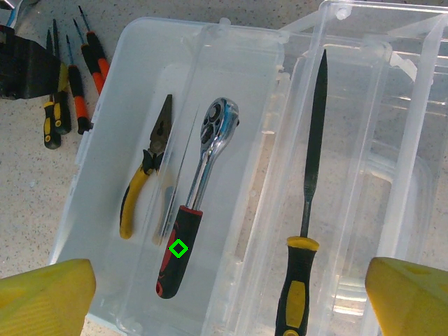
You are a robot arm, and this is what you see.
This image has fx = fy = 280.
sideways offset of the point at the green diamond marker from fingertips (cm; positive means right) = -3.4
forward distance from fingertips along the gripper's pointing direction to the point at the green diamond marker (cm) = 8.0
